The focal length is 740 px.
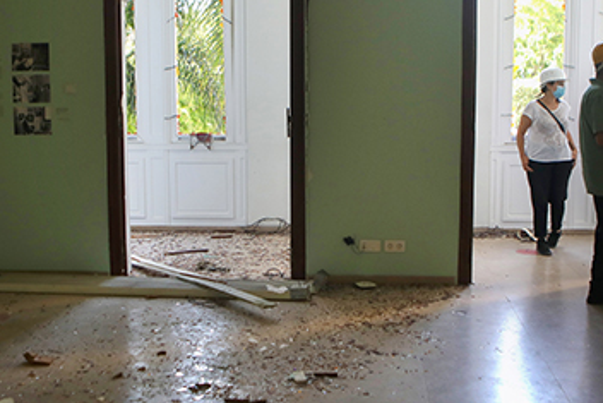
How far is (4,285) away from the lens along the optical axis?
16.9 feet

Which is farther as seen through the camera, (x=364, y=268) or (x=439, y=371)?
(x=364, y=268)

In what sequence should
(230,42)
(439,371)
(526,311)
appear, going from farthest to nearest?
(230,42), (526,311), (439,371)

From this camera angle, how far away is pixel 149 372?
3.76 m

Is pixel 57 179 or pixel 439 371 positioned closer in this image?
pixel 439 371

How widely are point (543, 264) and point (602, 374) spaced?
220 cm

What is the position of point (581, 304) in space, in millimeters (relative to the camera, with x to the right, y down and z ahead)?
(1814, 664, 4716)

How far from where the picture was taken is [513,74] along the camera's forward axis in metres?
6.74

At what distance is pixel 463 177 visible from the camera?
4991 mm

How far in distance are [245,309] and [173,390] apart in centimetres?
124

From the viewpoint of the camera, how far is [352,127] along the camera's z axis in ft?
16.5

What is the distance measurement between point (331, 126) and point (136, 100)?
2.82 meters

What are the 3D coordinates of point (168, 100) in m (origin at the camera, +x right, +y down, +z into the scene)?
(-1.26, -0.97, 7.13)

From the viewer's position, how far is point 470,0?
15.8 feet

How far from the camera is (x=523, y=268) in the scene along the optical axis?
221 inches

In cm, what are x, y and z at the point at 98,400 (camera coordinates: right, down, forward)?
(-90, 88, 347)

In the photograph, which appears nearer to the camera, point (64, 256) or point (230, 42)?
point (64, 256)

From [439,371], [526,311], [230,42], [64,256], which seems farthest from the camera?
[230,42]

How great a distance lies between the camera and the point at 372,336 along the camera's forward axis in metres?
4.18

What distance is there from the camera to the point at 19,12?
5.23m

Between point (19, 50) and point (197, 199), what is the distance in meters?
2.46

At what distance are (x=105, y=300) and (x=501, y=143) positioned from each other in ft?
12.7

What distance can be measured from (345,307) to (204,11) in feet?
11.6
